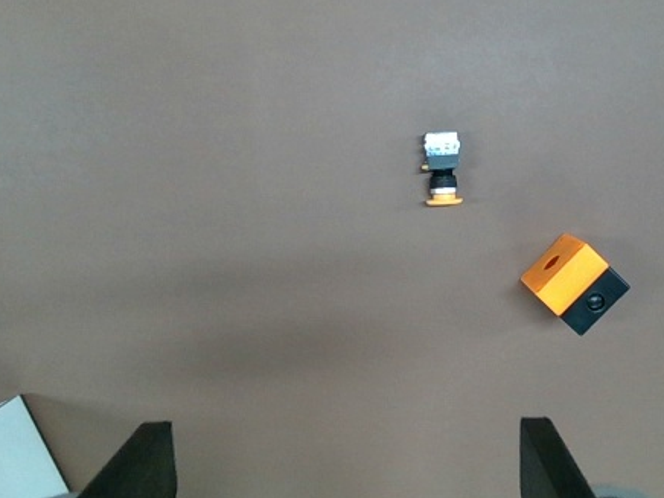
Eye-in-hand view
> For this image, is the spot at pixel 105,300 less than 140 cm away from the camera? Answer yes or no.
yes
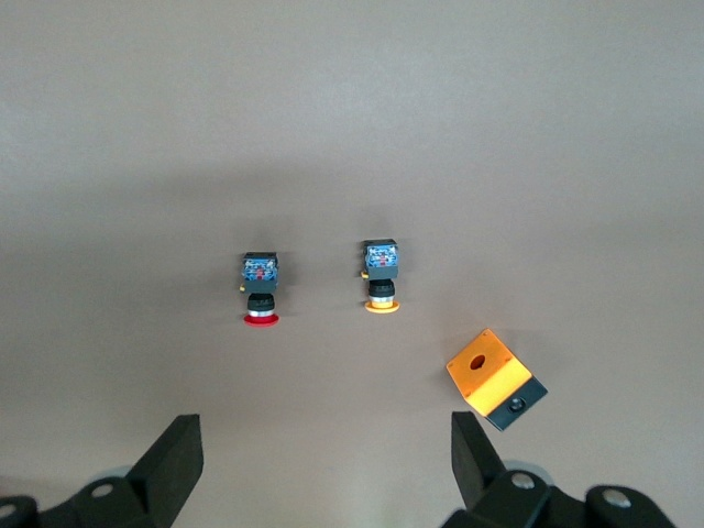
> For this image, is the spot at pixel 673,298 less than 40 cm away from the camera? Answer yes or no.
no
